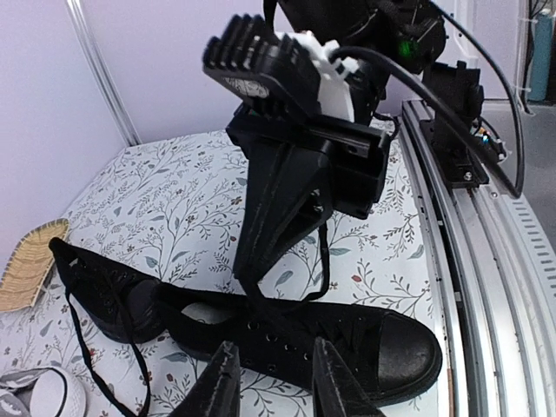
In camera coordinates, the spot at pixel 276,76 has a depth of 10 cm.
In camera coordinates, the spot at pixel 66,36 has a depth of 53 cm.
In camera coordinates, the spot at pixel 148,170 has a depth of 60 cm.
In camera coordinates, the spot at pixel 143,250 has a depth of 40 cm.
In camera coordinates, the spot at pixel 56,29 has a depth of 50 cm.
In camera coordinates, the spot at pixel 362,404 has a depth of 6 cm.
